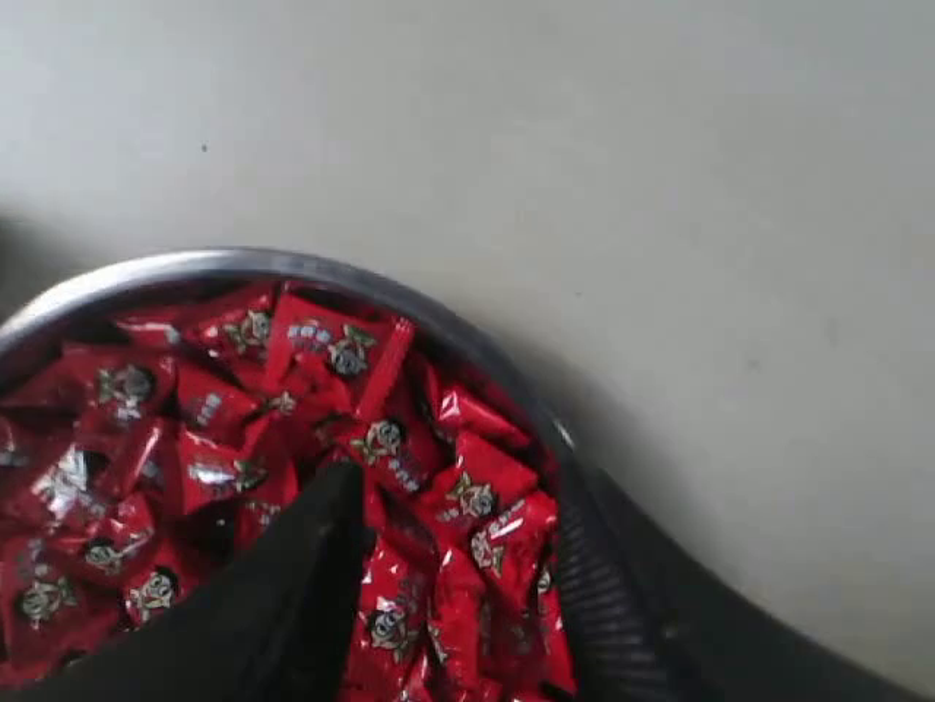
Prompt: Based on this wrist cam shot, is the red candy at [507, 544] left of where the TCP is now? Return a boolean.
Response: false

Prompt: Give the along-axis distance from the fingertip plane to the red candy at [507, 544]. (in millimetres)
Response: 79 millimetres

Prompt: To get the red candy at [507, 544] straight ahead of the gripper, up or down in its camera view?
Response: down

